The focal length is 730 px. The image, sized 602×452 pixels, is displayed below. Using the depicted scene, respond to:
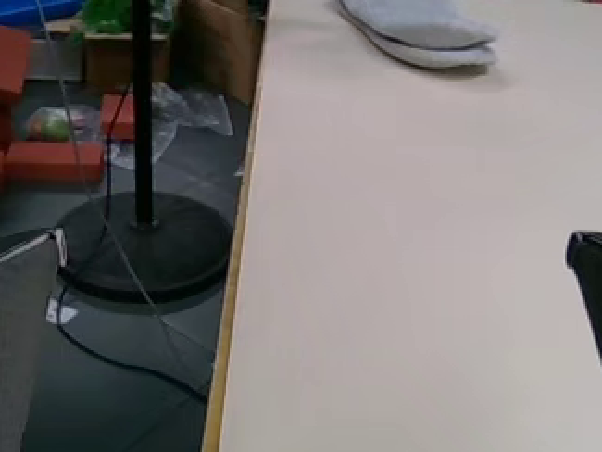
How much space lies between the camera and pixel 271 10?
586mm

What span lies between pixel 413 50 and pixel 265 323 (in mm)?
303

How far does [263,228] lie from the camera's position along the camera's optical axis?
1.007 ft

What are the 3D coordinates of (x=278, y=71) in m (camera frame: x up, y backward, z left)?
(0.098, -0.456, 0.014)

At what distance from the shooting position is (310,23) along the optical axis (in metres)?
0.56

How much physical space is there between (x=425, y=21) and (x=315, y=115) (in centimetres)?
13.9

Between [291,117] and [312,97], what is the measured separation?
0.098 feet

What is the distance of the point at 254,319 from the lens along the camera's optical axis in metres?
0.26

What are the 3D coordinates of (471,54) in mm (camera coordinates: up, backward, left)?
(117, -492, -116)

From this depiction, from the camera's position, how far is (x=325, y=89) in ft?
1.46

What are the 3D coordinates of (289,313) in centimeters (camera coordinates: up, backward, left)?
(-3.1, -26.0, 0.4)

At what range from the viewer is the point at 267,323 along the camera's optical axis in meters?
0.25

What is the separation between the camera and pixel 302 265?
28.6 cm

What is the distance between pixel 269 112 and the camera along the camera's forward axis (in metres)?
0.41

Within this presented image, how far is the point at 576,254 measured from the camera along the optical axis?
0.11 metres
